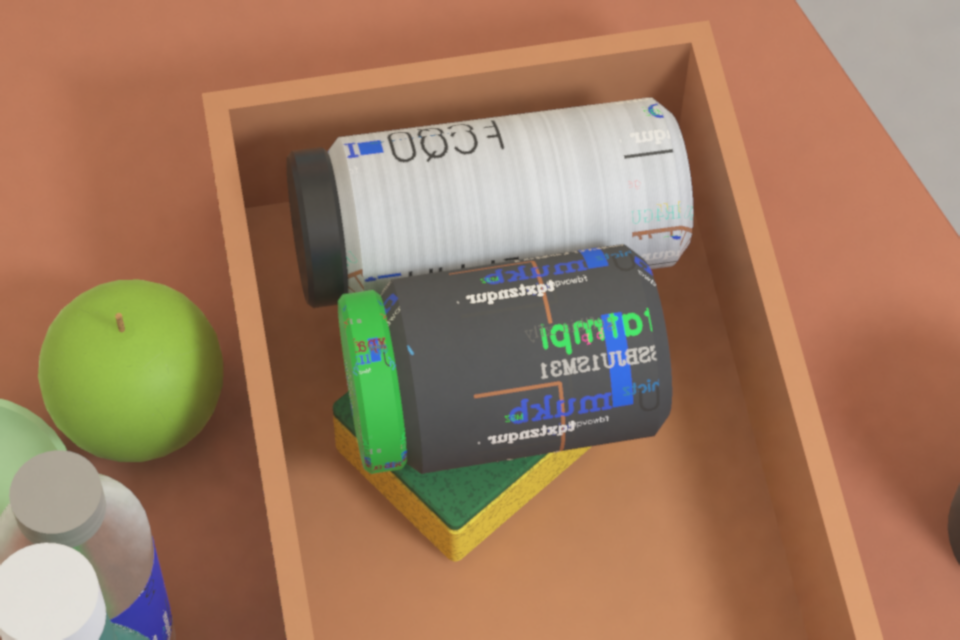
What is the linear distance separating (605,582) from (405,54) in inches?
10.10

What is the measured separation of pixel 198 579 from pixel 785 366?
23.4cm

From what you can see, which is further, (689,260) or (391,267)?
(689,260)

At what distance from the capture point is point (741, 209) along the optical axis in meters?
0.929

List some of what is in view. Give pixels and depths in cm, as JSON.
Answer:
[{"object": "jar", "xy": [506, 360], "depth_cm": 86.2}]

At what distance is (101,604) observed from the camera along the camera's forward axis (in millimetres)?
688

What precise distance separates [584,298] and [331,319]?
0.151 m

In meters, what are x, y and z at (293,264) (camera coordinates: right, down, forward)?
(-0.075, -0.022, 0.998)

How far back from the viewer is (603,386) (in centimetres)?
86.7

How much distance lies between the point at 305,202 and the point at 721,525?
0.202m

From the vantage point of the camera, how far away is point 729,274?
96.2cm

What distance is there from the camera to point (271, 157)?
0.982m

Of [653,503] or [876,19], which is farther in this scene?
[876,19]

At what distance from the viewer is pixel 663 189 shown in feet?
2.984

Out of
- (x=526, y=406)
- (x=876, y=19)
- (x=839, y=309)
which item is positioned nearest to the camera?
(x=526, y=406)

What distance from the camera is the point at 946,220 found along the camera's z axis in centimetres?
101.6

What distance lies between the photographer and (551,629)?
3.025ft

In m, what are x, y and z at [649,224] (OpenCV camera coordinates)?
(0.062, -0.035, 0.913)
